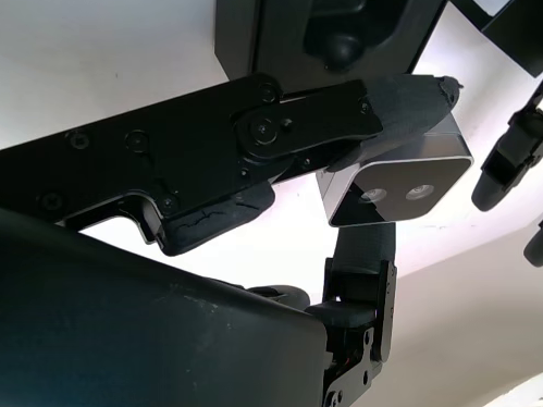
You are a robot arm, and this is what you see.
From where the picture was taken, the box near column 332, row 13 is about 18.6 cm away.
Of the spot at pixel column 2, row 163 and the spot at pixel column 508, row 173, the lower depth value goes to the spot at pixel column 2, row 163.
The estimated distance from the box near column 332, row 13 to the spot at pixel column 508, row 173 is 19.2 cm.
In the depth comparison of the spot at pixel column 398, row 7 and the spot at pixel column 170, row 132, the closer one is the spot at pixel column 170, row 132.
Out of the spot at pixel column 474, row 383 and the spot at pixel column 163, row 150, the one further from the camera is the spot at pixel column 474, row 383.
